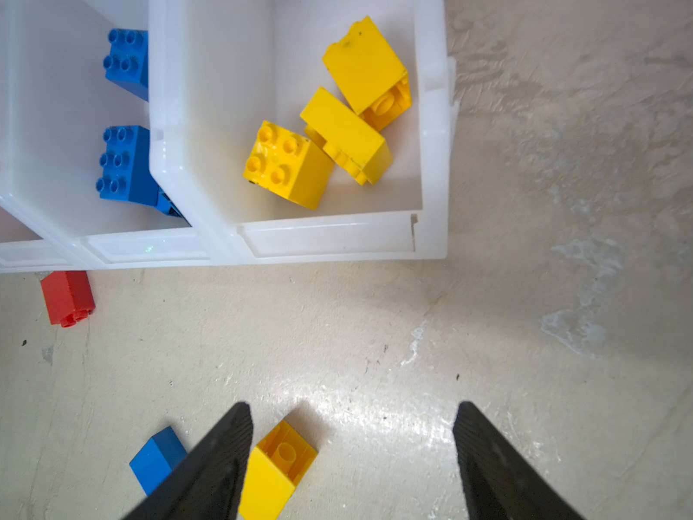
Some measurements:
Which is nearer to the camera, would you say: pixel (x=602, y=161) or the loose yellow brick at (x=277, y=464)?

Pixel (x=602, y=161)

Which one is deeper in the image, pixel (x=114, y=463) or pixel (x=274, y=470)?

Pixel (x=114, y=463)

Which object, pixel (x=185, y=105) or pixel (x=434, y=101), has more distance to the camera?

Pixel (x=185, y=105)

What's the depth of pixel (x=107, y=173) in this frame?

20.4 centimeters

